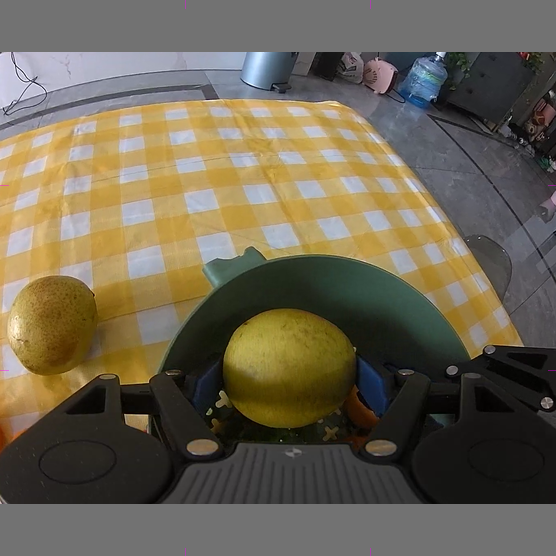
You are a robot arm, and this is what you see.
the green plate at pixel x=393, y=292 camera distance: 0.188 m
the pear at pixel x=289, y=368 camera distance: 0.116 m
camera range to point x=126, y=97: 1.000 m
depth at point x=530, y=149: 2.882 m
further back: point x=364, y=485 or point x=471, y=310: Point x=471, y=310
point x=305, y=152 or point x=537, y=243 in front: Point x=305, y=152
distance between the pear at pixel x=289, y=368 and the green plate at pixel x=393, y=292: 0.105 m
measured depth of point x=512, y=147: 2.466 m
